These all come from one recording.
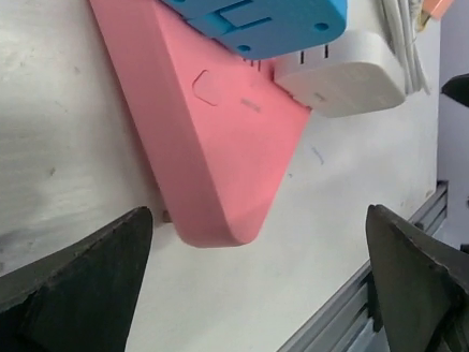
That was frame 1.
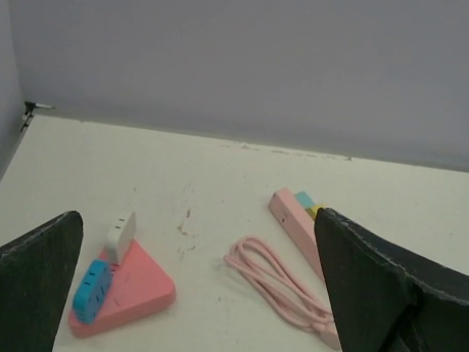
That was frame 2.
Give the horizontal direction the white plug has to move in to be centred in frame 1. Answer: left
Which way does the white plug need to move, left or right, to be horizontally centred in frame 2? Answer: right
